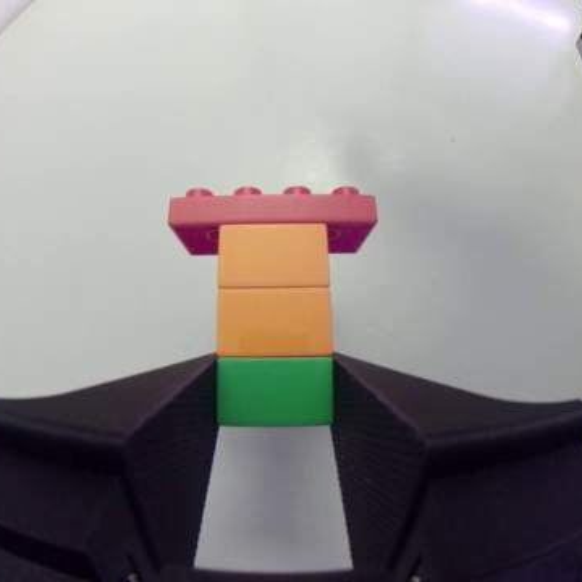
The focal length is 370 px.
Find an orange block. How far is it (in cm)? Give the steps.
Position in the image: (274, 320)
Edges: (217, 322), (330, 322)
Size in the image = 330 − 217 = 113 px
Real size ≈ 3.2 cm
Depth = focal length × real size / size in the image = 370 × 3.2 / 113 = 10.5 cm
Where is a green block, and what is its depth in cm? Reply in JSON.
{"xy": [274, 388], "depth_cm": 9.7}
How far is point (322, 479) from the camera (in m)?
0.159
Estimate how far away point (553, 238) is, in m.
0.185
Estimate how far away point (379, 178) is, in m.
0.214
